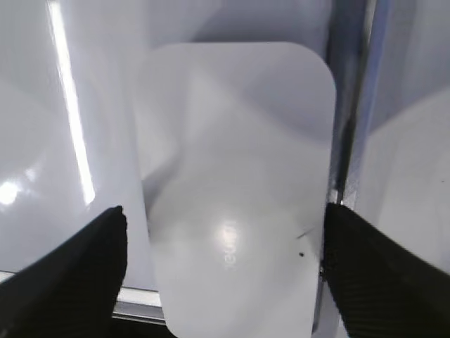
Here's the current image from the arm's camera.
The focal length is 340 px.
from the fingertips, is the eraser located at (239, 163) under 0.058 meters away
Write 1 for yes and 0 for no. 1
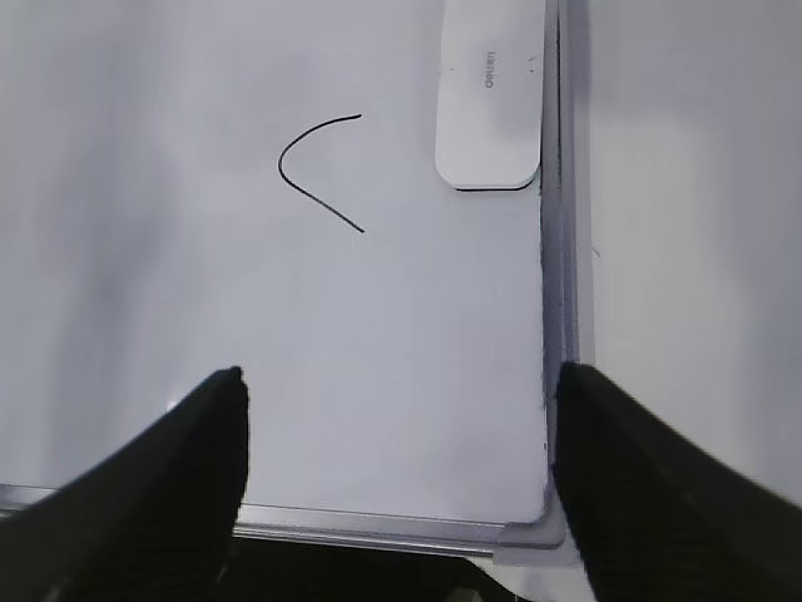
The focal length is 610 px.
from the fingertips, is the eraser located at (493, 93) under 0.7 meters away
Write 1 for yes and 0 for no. 1
